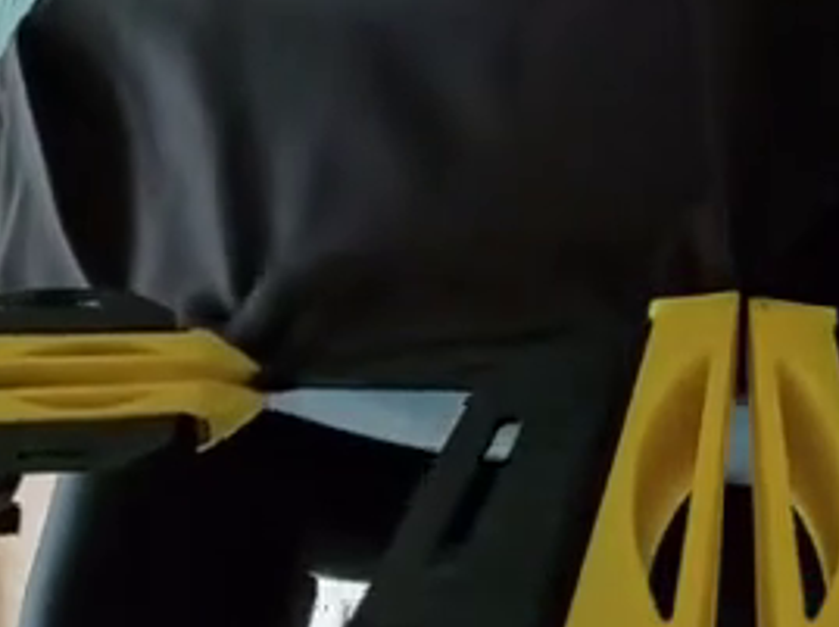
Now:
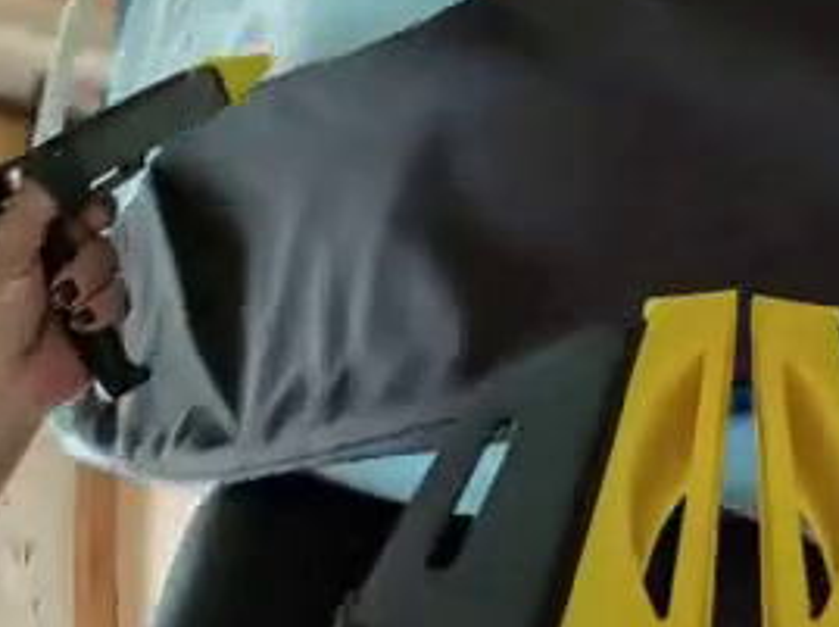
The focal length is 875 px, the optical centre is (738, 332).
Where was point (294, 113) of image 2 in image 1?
out of view
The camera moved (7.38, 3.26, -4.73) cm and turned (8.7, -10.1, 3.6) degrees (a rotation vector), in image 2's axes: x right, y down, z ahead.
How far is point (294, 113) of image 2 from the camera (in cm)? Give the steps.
Match in image 1: out of view, so can't triangulate
Depth by eye ≈ 61.5 cm
